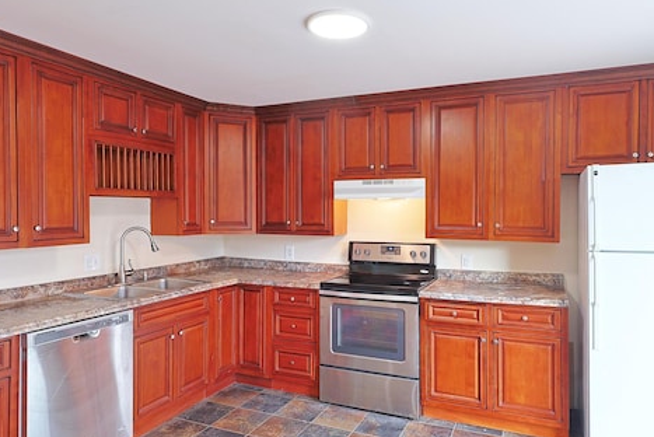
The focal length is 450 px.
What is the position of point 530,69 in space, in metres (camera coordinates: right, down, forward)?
(1.30, -0.95, 2.80)

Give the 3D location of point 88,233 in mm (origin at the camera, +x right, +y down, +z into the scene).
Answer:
(-1471, 90, 2822)

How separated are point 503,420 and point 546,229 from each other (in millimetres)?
1302

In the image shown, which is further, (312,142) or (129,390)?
(312,142)

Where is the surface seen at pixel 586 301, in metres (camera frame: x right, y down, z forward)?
(1.53, 0.49, 2.60)

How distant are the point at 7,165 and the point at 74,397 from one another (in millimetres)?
1267

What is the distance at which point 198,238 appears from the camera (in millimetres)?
4201

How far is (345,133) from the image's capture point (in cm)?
361

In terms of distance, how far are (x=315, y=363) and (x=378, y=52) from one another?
2.30 metres

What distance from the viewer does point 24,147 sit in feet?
8.11

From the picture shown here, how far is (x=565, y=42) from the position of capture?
2.35 m

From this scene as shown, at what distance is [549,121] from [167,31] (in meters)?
2.41

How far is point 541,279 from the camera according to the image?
323 centimetres

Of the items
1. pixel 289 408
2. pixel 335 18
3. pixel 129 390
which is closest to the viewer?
pixel 335 18

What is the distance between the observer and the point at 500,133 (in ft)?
10.1

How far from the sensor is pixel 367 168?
3539 mm

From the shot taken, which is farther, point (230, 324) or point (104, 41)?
point (230, 324)

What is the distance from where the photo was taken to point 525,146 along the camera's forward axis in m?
3.03

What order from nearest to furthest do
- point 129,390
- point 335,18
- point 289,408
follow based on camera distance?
point 335,18 → point 129,390 → point 289,408

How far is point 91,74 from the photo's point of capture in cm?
282

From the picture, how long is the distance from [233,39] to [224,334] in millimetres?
2267

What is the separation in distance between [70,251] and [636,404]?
353cm

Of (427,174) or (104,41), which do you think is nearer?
(104,41)
